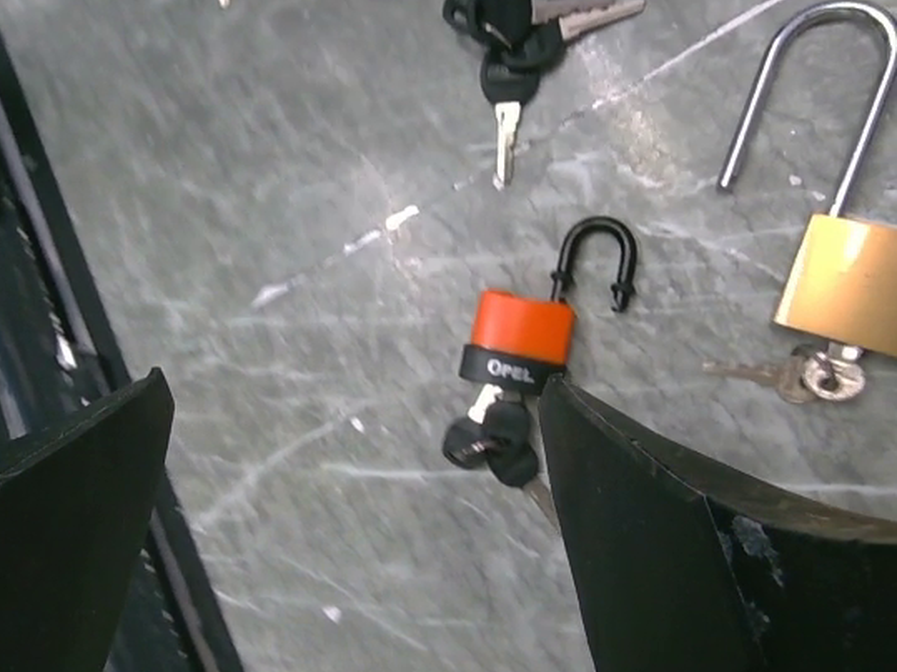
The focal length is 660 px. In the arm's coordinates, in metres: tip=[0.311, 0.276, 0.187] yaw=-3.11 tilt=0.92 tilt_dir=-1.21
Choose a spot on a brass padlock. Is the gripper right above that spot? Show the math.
Brass padlock: pixel (839, 296)
Spot straight below the gripper: (501, 350)
Gap right in the picture ≈ 0.127 m
Gap up in the picture ≈ 0.024 m
Picture right, in the arm's axes = (cos(yaw), sin(yaw)) = (cos(-3.11), sin(-3.11)) = (-1.000, -0.032)
Picture up, in the arm's axes = (-sin(yaw), cos(yaw)) = (0.032, -1.000)
Move = gap right * picture right + gap up * picture up = 0.127 * (-1.000, -0.032) + 0.024 * (0.032, -1.000) = (-0.126, -0.028) m
New position = tip + move = (0.311, 0.276) + (-0.126, -0.028) = (0.185, 0.248) m
Length of the move = sqrt((-0.126)^2 + (-0.028)^2) = 0.129 m
Lined up (within 0.02 m)? 0.129 >= 0.02, so no
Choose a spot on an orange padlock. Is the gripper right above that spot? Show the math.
Orange padlock: pixel (521, 335)
Spot straight below the gripper: (501, 350)
Gap right in the picture ≈ 0.008 m
Gap up in the picture ≈ 0.007 m
Picture right, in the arm's axes = (cos(yaw), sin(yaw)) = (cos(-3.11), sin(-3.11)) = (-1.000, -0.032)
Picture up, in the arm's axes = (-sin(yaw), cos(yaw)) = (0.032, -1.000)
Move = gap right * picture right + gap up * picture up = 0.008 * (-1.000, -0.032) + 0.007 * (0.032, -1.000) = (-0.008, -0.007) m
New position = tip + move = (0.311, 0.276) + (-0.008, -0.007) = (0.303, 0.269) m
Length of the move = sqrt((-0.008)^2 + (-0.007)^2) = 0.011 m
Lined up (within 0.02 m)? 0.011 < 0.02, so yes
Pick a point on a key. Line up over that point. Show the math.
Key: pixel (506, 88)
Spot straight below the gripper: (501, 350)
Gap right in the picture ≈ -0.002 m
Gap up in the picture ≈ 0.120 m
Picture right, in the arm's axes = (cos(yaw), sin(yaw)) = (cos(-3.11), sin(-3.11)) = (-1.000, -0.032)
Picture up, in the arm's axes = (-sin(yaw), cos(yaw)) = (0.032, -1.000)
Move = gap right * picture right + gap up * picture up = -0.002 * (-1.000, -0.032) + 0.120 * (0.032, -1.000) = (0.006, -0.120) m
New position = tip + move = (0.311, 0.276) + (0.006, -0.120) = (0.317, 0.156) m
Length of the move = sqrt(0.006^2 + (-0.120)^2) = 0.120 m
Lined up already (within 0.02 m)? 0.120 >= 0.02, so no
